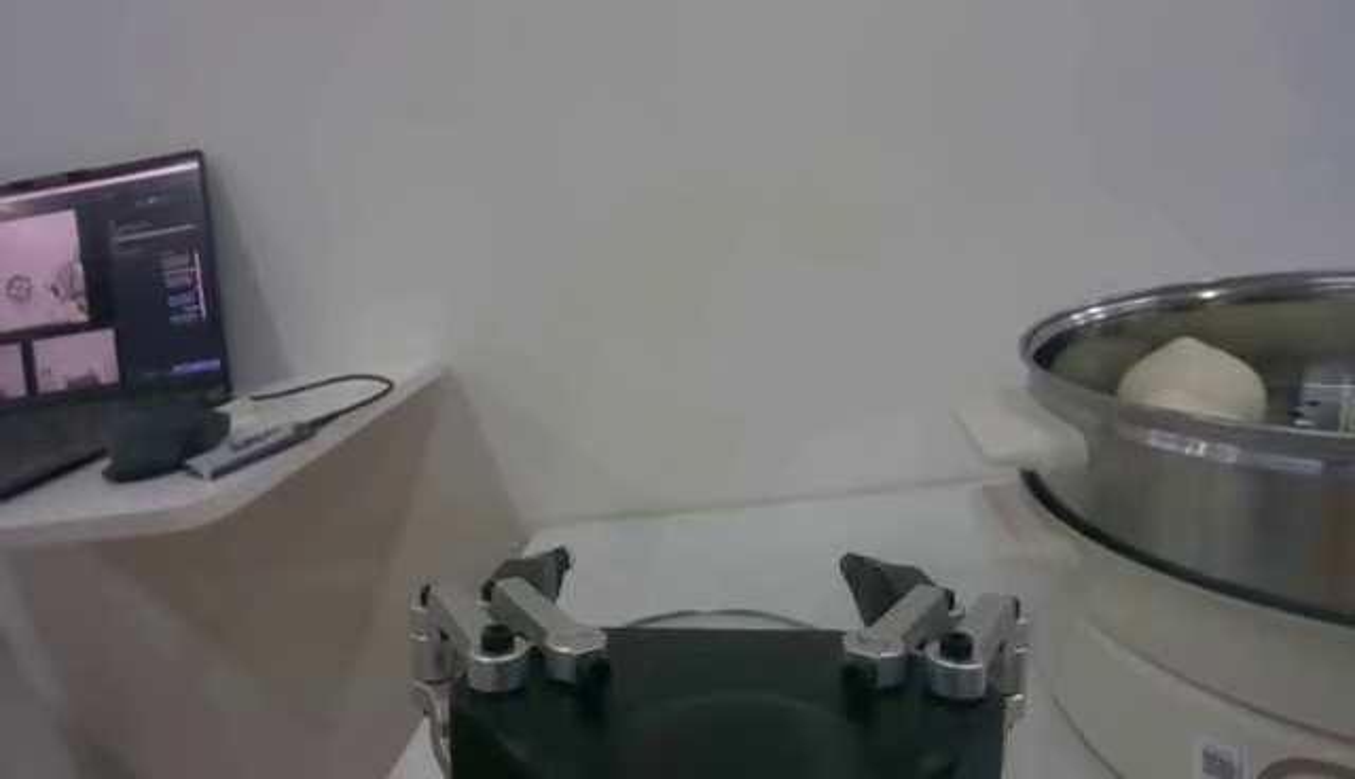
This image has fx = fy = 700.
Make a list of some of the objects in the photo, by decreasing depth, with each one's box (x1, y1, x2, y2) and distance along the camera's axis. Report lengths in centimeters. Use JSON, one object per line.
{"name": "white steamed bun", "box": [1116, 337, 1266, 423], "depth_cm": 42.2}
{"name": "white electric cooker", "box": [527, 483, 1355, 779], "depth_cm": 33.4}
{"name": "metal steamer pot", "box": [959, 273, 1355, 627], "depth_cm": 26.3}

